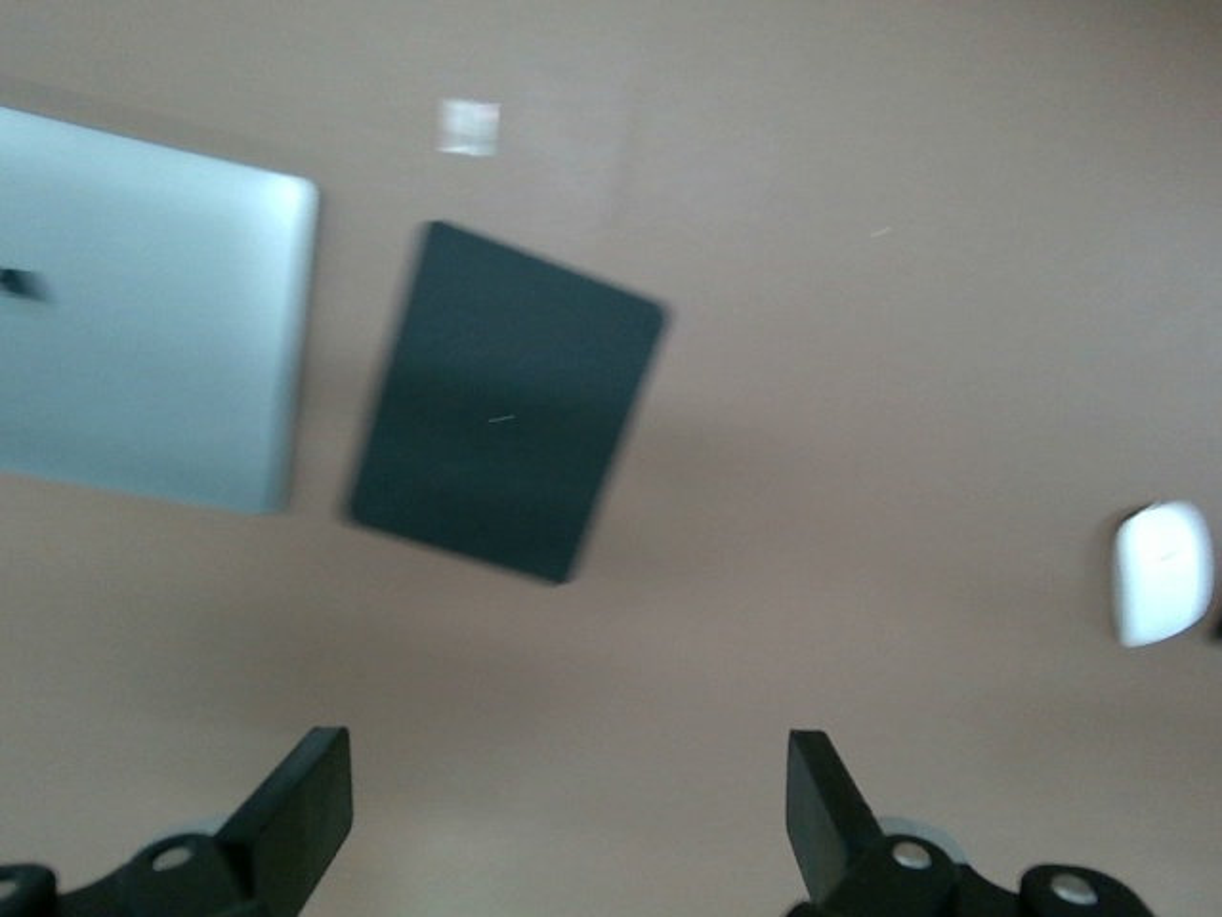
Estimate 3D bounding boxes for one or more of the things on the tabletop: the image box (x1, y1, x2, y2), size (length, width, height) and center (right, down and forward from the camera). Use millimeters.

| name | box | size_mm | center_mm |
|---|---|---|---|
| white computer mouse | [1113, 501, 1214, 648] | [108, 71, 16] | [417, 86, 556] |

